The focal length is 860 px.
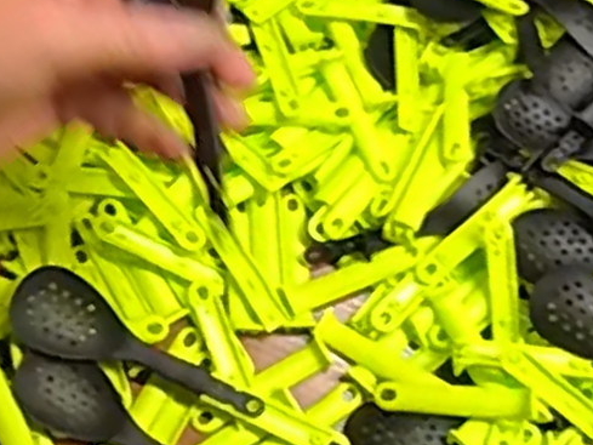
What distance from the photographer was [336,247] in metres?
0.46

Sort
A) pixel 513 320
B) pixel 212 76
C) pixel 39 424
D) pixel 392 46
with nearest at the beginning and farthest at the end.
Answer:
1. pixel 212 76
2. pixel 39 424
3. pixel 513 320
4. pixel 392 46

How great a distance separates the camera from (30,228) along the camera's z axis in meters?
0.45

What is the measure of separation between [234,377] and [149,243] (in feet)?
0.28

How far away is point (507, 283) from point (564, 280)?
0.093ft

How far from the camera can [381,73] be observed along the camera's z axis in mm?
497

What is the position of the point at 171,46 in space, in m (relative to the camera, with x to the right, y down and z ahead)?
(-0.046, -0.065, 0.313)

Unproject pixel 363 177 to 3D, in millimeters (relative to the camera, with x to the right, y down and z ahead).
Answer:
(36, -25, 473)

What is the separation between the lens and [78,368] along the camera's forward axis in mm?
427

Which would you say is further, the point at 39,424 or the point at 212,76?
the point at 39,424

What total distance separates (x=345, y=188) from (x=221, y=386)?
0.12 m

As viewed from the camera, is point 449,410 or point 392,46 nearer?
point 449,410

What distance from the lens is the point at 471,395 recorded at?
0.43 m

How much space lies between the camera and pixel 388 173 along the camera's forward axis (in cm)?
47.0

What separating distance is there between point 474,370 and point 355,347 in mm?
60

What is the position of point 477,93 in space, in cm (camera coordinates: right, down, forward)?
(10.1, -7.3, 49.2)

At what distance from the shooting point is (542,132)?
48.4 cm

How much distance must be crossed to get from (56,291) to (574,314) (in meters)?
0.26

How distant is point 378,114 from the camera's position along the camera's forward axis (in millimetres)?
488

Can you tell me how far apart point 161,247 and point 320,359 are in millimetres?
101

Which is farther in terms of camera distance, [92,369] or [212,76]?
[92,369]

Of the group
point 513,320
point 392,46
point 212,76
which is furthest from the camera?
point 392,46

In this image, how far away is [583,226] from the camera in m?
0.46
